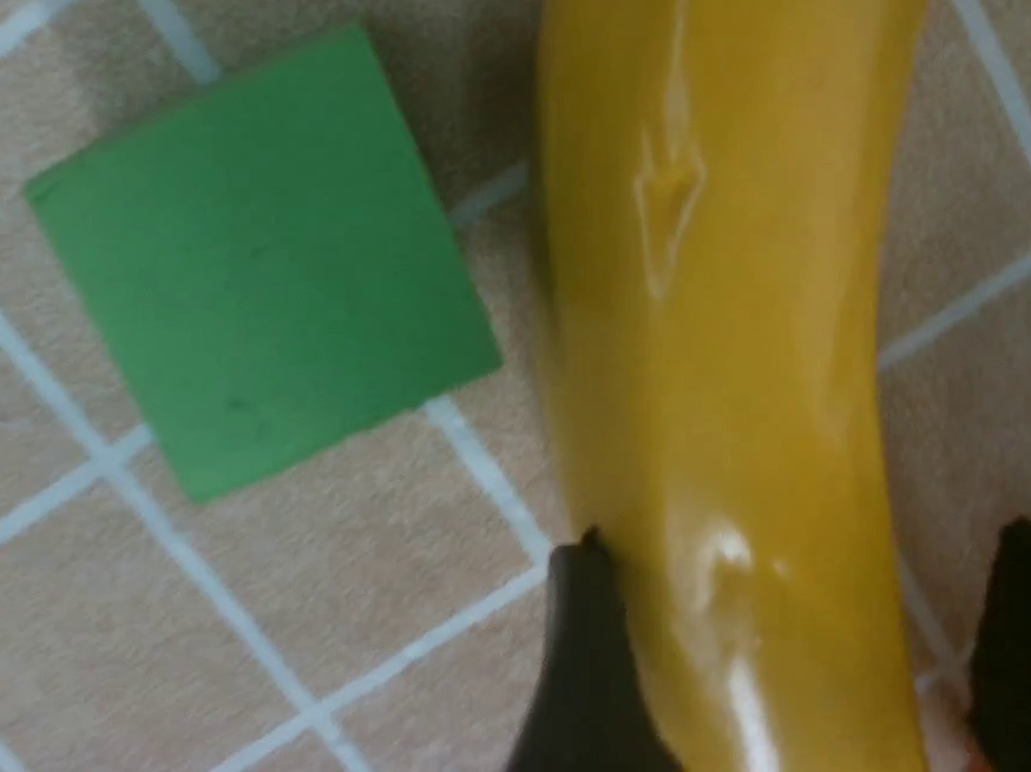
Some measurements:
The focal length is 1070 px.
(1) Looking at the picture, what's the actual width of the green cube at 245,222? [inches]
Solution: 1.4in
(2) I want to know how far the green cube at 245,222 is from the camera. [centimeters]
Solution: 10.6cm
